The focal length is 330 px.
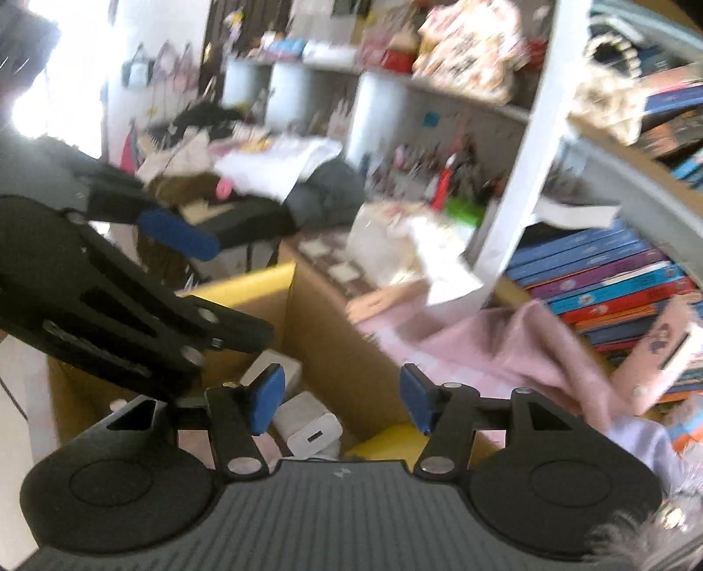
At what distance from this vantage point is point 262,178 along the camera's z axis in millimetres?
547

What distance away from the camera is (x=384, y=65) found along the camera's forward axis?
52.6 centimetres

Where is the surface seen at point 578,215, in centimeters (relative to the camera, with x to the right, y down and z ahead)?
(32.1, -10.6, 34.9)

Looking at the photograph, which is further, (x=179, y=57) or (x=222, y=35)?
(x=179, y=57)

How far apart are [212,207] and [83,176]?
45.3cm

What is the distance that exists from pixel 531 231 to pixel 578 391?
27.2 centimetres

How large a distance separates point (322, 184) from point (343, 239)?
15.1cm

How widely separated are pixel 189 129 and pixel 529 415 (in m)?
0.883

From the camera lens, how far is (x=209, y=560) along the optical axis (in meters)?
0.032

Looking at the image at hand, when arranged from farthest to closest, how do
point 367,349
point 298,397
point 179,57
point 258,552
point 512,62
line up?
point 179,57 > point 512,62 > point 298,397 > point 367,349 > point 258,552

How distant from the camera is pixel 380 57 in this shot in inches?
20.91

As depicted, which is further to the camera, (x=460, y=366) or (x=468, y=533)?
(x=460, y=366)

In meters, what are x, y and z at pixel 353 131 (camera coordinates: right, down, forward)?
(0.026, -0.355, 0.657)

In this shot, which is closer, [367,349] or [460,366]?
[367,349]

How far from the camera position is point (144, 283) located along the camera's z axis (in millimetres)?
85

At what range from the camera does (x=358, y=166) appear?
2.374 feet

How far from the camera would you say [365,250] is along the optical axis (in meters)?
0.388

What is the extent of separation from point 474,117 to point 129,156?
2.154 m

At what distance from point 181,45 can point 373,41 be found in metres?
1.942

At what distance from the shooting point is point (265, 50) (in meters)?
0.767

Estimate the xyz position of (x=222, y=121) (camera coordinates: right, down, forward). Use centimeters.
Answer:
(-30.2, -43.7, 71.6)

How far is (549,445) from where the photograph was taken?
0.182 ft

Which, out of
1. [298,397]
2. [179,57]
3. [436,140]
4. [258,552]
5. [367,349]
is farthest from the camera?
[179,57]
